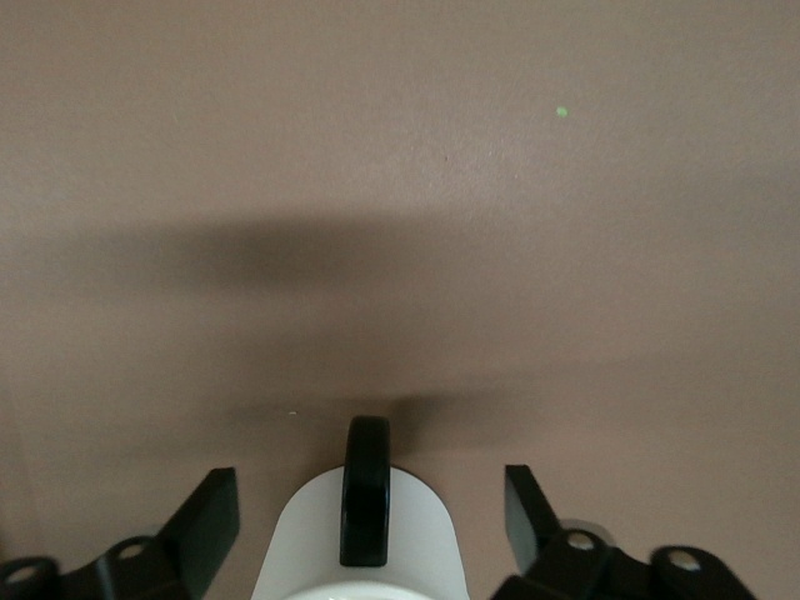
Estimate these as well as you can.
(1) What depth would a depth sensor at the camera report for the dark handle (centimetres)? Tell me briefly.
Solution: Roughly 16.5cm from the viewpoint.
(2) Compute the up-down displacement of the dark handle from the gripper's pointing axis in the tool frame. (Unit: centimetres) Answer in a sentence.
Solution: Shift 0.4cm down to line up.
